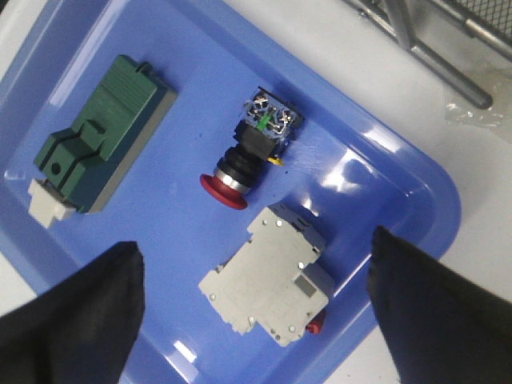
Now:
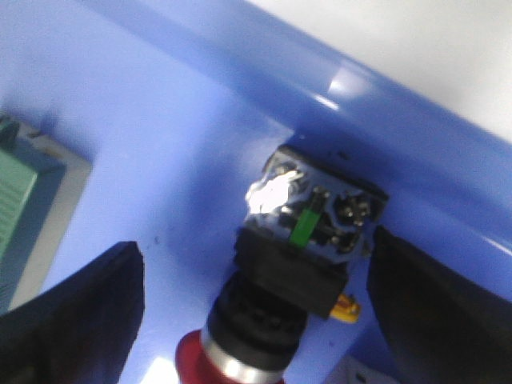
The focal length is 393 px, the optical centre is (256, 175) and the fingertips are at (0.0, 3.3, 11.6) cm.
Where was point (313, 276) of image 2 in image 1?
[263, 140]
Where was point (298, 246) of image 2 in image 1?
[260, 129]
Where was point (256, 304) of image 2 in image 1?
[239, 153]
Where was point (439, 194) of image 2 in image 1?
[326, 122]
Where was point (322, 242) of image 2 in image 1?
[269, 129]
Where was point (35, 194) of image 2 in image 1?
[153, 97]
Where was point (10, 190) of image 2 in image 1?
[144, 93]
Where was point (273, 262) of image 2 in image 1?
[248, 132]
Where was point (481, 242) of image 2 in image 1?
[339, 144]
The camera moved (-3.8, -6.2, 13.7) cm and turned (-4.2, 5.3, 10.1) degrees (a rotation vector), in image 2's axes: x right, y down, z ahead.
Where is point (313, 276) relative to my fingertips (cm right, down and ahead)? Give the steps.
Same point in image 1: (263, 140)
Lens distortion: small
Corrected for the turn = (263, 140) rotated by (4.2, -5.3, -10.1) degrees = (218, 113)
Parallax in y = 113 − 276 = -163 px
Pixels from centre = 113 − 175 = -62 px
Depth = (focal length × move down − pixels from centre × move ahead) / parallax = (393 × (-6.2) − (-62) × 13.7) / (-163) = (-2436.6 − (-849.4)) / (-163) = -1587.2 / (-163) = 9.7 cm
Right of the camera = (x − centre x) × depth / focal length = (313 − 256) × 9.7 / 393 = 1.4 cm
Down from the camera = (y − centre y) × depth / focal length = (276 − 175) × 9.7 / 393 = 2.5 cm
From the fingertips = (right, down, depth) − fingertips = (1.4, 2.5, 9.7) − (0.0, 3.3, 11.6) = (1.4, -0.8, -1.9) cm
Is that point where the fingertips would close? maybe
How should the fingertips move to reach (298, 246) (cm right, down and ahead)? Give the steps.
Same point in image 1: (260, 129)
Lens distortion: small
Corrected for the turn = (260, 129) rotated by (4.2, -5.3, -10.1) degrees = (213, 103)
Parallax in y = 103 − 246 = -143 px
Pixels from centre = 103 − 175 = -72 px
Depth = (focal length × move down − pixels from centre × move ahead) / parallax = (393 × (-6.2) − (-72) × 13.7) / (-143) = (-2436.6 − (-986.4)) / (-143) = -1450.2 / (-143) = 10.1 cm
Right of the camera = (x − centre x) × depth / focal length = (298 − 256) × 10.1 / 393 = 1.1 cm
Down from the camera = (y − centre y) × depth / focal length = (246 − 175) × 10.1 / 393 = 1.8 cm
From the fingertips = (right, down, depth) − fingertips = (1.1, 1.8, 10.1) − (0.0, 3.3, 11.6) = (1.1, -1.5, -1.5) cm
Is that point where the fingertips would close? no
